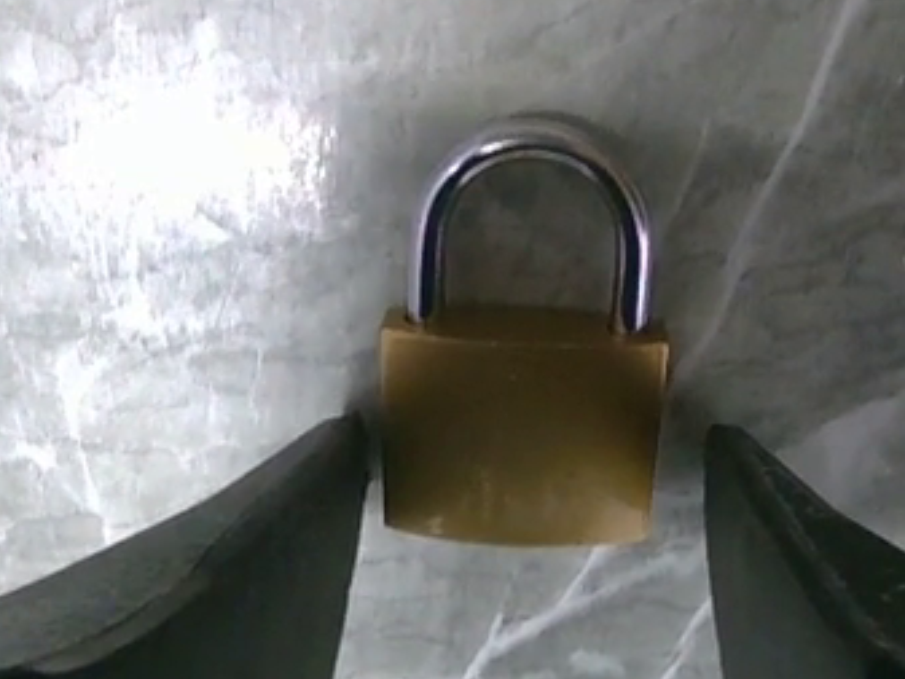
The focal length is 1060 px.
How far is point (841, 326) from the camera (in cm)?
14.3
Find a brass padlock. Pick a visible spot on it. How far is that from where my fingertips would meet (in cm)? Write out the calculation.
Where the fingertips would meet: pixel (542, 427), depth ≈ 14.9 cm
Brass padlock: pixel (519, 430), depth ≈ 13.7 cm
Ahead = object depth - fingertip depth = 13.7 - 14.9 = -1.2 cm
Right of the fingertips ≈ -0.3 cm
Down from the fingertips ≈ -0.1 cm
Total distance = √(ahead² + right² + down²) = √((-1.2)² + (-0.3)² + (-0.1)²) = 1.2 cm
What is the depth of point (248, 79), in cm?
12.9
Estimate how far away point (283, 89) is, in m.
0.129
